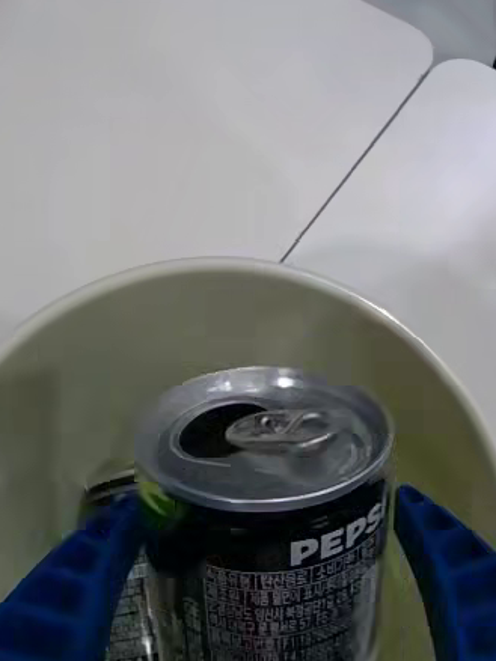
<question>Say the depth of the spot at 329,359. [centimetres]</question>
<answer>25.0 centimetres</answer>
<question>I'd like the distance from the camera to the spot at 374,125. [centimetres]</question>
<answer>54.2 centimetres</answer>
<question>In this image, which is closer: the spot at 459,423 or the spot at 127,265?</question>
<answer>The spot at 459,423</answer>
